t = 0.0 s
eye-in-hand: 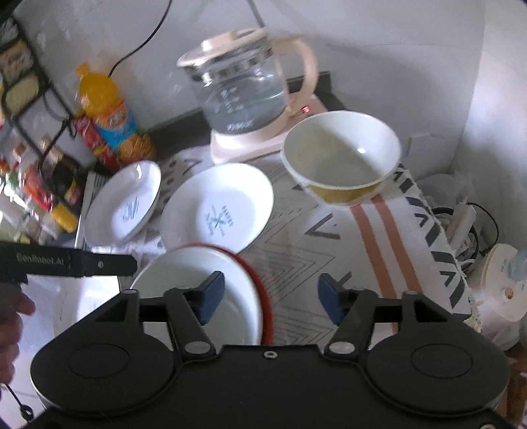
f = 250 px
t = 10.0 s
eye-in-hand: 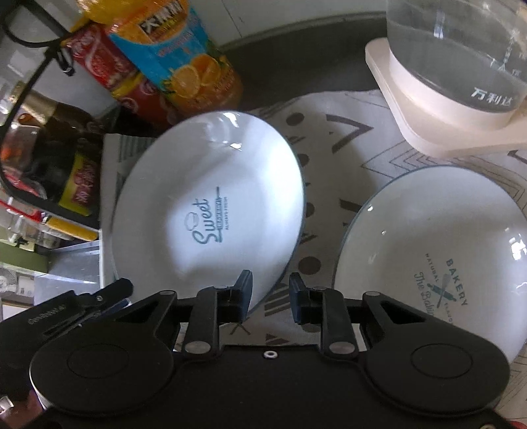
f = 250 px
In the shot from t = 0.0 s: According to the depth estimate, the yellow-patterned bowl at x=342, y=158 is 14.4 inches from the camera.
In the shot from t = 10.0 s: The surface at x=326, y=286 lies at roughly 7.2 inches from the camera.
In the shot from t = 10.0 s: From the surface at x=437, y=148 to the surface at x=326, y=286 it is 5.7 inches.
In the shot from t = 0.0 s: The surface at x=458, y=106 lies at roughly 23.5 inches from the camera.
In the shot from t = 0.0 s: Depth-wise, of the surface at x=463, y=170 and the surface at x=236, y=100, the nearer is the surface at x=236, y=100.
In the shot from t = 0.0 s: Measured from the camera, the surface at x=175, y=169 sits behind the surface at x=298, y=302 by 7.4 inches.
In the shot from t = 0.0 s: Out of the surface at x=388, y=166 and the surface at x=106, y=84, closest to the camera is the surface at x=388, y=166.
